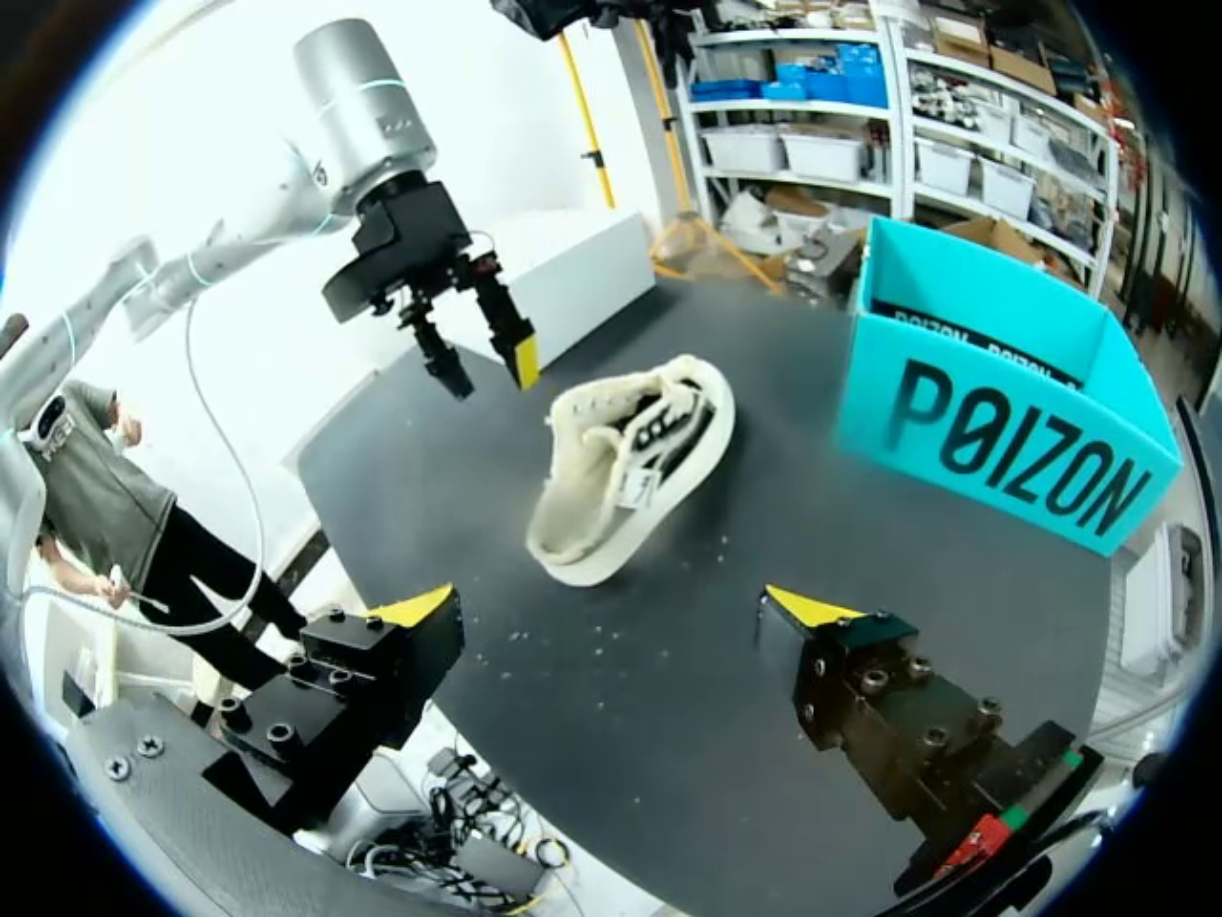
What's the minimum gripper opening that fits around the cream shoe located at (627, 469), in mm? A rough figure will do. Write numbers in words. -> one hundred thirty-four millimetres
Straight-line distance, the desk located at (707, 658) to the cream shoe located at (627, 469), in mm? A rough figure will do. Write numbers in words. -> one hundred sixty-one millimetres
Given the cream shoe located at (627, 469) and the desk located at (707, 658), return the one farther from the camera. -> the cream shoe
